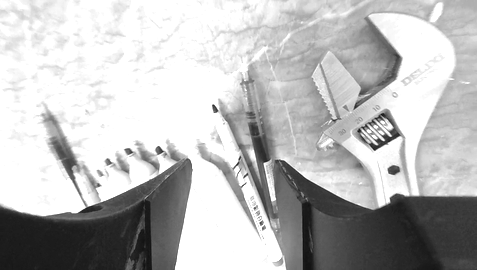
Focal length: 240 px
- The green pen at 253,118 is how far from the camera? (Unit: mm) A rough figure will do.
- 147 mm.
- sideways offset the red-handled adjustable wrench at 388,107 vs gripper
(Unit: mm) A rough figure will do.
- Right: 78 mm.
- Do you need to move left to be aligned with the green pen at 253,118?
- Nope.
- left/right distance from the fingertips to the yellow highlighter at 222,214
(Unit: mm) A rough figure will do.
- Left: 9 mm.
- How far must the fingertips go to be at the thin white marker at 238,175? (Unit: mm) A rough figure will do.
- 18 mm.
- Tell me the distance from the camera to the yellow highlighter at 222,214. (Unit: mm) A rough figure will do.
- 175 mm.
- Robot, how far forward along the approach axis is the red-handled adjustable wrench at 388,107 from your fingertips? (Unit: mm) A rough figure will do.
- 6 mm.
